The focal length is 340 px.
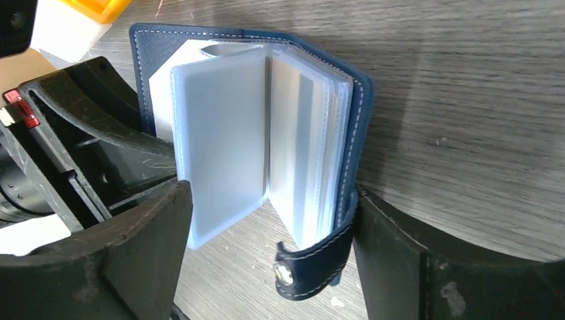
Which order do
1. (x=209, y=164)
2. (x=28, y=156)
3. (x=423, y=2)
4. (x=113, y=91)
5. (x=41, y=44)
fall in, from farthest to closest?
(x=41, y=44)
(x=113, y=91)
(x=28, y=156)
(x=209, y=164)
(x=423, y=2)

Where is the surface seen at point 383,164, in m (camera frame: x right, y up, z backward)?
(0.047, -0.002, -0.157)

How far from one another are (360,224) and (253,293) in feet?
0.64

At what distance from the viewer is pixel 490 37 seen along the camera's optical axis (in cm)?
11.1

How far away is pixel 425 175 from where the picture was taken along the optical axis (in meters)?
0.14

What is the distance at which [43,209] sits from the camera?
199mm

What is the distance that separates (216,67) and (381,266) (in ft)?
0.30

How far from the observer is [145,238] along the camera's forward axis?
96 mm

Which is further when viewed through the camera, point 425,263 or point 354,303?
point 354,303

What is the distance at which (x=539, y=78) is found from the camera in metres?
0.11

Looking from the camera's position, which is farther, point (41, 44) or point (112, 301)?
point (41, 44)

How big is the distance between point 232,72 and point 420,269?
98 millimetres

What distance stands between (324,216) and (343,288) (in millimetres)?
87

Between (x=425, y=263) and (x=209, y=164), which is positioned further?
(x=209, y=164)

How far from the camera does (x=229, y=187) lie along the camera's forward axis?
0.527ft

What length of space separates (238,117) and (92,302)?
0.09m

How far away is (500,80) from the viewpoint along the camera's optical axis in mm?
113

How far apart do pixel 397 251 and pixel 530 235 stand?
68mm

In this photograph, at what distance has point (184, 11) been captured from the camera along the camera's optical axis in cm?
22.3

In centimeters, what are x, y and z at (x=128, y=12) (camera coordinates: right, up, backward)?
(-13.2, 12.7, -27.9)

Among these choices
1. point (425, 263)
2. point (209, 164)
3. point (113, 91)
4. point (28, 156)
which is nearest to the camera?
point (425, 263)

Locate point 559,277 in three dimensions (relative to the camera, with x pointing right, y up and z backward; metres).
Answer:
(0.036, -0.015, -0.044)

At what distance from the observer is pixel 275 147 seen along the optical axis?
6.46 inches
